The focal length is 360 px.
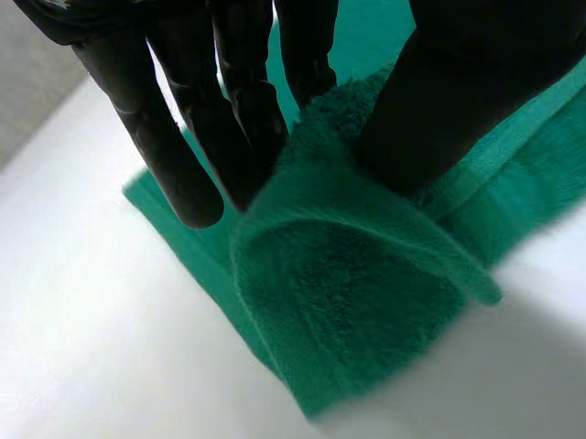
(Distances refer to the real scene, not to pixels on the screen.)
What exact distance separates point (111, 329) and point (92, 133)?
0.293m

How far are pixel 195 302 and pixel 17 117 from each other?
0.579 m

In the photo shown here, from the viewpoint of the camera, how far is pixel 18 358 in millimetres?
269

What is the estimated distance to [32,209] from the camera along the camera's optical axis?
1.362 ft

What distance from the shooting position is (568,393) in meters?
0.134

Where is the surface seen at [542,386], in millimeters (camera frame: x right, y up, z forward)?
(96, -64, 138)

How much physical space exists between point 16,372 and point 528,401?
31.7 cm

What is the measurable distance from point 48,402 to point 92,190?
194mm

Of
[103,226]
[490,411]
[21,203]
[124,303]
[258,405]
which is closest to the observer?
[490,411]

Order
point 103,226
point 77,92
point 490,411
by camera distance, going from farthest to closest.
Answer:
point 77,92, point 103,226, point 490,411

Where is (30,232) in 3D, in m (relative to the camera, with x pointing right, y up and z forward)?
(-0.284, -0.011, 0.384)

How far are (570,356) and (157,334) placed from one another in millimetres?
206

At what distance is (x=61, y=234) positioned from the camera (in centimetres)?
33.7

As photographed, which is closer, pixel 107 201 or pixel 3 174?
pixel 107 201

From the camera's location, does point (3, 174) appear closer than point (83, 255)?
No

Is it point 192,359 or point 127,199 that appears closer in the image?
point 192,359

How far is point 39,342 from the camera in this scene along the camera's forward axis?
26.5 centimetres

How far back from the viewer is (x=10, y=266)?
1.206 ft

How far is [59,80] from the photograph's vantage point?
592mm

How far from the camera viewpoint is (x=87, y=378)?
0.223 meters

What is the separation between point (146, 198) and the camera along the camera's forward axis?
0.280 m

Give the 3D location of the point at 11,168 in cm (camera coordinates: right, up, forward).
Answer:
(-43.9, 8.4, 55.4)

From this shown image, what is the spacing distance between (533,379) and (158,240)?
8.80 inches
